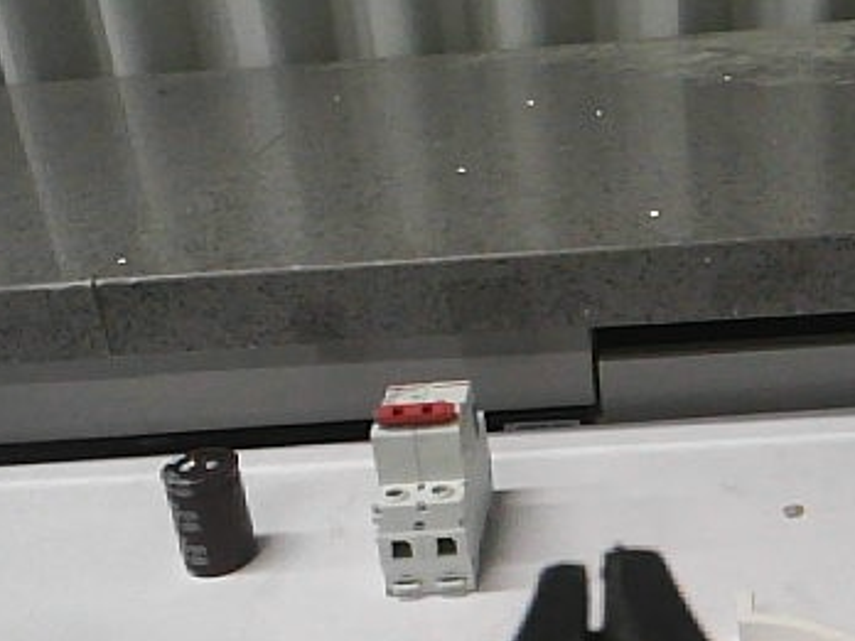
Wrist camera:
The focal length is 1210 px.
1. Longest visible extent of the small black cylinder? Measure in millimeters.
Roughly 52 mm.
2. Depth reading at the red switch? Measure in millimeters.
Roughly 472 mm.
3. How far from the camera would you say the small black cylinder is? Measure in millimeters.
Roughly 494 mm.
